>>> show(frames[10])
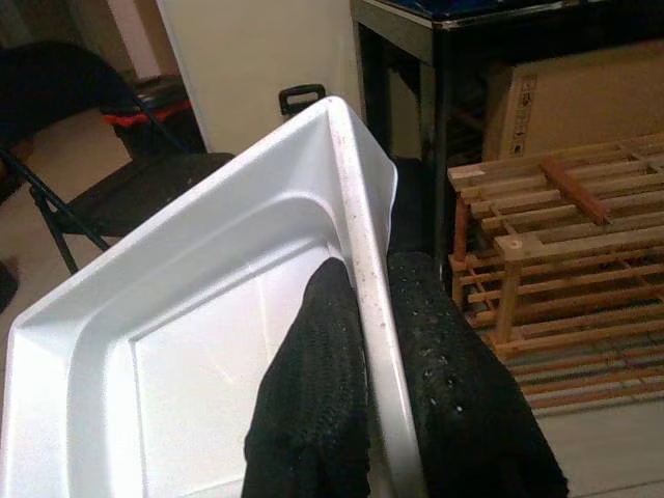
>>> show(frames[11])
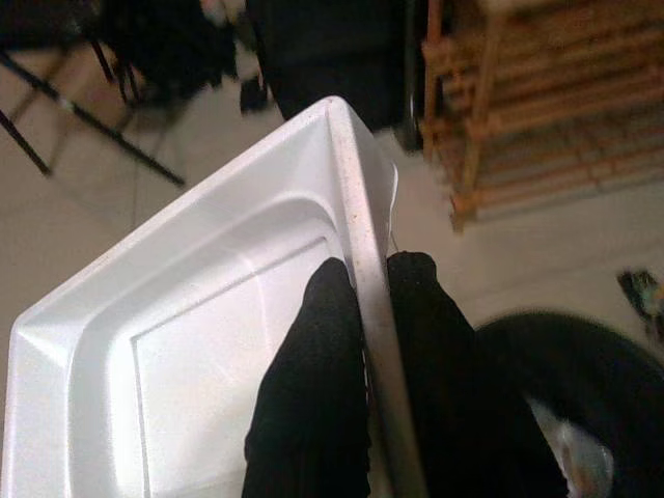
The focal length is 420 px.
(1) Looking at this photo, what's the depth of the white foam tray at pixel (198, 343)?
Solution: 17.3 cm
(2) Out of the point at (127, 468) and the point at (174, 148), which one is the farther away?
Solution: The point at (174, 148)
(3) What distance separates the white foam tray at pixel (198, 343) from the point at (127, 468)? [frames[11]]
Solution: 6.8 cm
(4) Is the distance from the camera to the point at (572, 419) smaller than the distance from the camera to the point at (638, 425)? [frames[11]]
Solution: No
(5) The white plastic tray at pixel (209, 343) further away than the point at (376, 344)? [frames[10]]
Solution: Yes
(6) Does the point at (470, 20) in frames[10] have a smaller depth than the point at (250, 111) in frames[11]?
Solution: Yes
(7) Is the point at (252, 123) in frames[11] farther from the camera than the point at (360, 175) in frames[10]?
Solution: Yes
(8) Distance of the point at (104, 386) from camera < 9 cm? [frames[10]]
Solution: No
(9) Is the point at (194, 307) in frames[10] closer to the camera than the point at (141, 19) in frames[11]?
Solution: Yes
